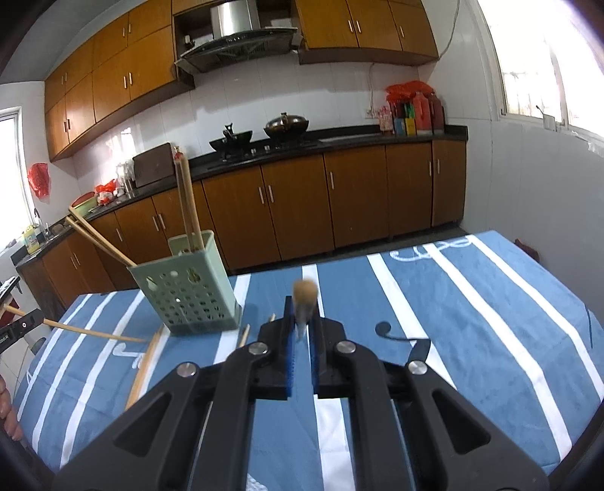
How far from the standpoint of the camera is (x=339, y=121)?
5.710 feet

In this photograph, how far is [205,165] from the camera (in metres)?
1.581

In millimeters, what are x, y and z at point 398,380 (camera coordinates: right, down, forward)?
(34, 46, 65)

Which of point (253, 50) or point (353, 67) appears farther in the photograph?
point (353, 67)

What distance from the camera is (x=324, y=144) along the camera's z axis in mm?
1384

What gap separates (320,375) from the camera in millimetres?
69

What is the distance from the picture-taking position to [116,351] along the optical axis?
291mm

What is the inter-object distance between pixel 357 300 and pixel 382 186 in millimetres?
1284

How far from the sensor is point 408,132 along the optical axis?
1603mm

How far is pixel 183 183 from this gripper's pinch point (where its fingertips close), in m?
0.165

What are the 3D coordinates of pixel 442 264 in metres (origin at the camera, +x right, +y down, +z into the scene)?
(0.276, 0.035, 0.391)

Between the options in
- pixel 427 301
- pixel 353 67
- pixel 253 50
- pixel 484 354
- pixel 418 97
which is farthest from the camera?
pixel 353 67

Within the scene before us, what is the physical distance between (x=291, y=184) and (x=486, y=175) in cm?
143.2

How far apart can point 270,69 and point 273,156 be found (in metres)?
0.936

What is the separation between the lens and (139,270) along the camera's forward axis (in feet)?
0.849

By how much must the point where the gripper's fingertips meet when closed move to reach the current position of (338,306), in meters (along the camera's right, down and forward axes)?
(0.058, 0.057, 0.219)

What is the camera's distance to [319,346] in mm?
81

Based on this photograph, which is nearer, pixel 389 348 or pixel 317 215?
pixel 389 348

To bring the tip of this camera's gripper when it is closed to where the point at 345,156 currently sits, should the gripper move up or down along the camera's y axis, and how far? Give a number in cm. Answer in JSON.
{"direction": "up", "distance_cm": 58.8}

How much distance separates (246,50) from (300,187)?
114.9cm

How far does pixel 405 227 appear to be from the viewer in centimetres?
161.5

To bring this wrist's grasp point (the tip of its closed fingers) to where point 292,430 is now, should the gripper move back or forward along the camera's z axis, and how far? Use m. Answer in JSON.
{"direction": "forward", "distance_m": 0.056}

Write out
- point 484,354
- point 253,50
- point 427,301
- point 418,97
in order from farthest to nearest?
point 418,97 > point 253,50 > point 427,301 > point 484,354

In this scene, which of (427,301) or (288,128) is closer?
(427,301)

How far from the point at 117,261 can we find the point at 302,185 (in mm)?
1581

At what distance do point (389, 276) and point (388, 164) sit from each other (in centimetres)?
122.9

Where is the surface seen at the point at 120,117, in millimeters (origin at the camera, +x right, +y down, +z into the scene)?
(-1549, -1107, 1305)
